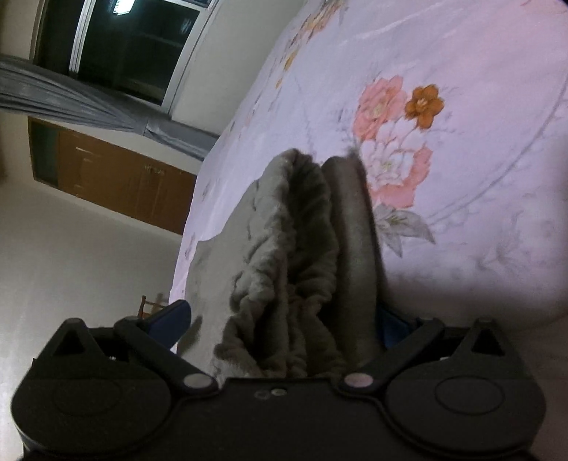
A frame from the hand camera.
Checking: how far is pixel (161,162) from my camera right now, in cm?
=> 202.8 centimetres, roughly.
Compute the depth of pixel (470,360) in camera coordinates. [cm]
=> Looks like 5.3 centimetres.
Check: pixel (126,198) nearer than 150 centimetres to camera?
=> No
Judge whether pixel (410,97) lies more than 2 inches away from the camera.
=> Yes
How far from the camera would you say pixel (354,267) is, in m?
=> Its depth is about 0.127 metres.
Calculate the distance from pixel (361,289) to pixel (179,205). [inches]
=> That's roughly 98.8 inches.
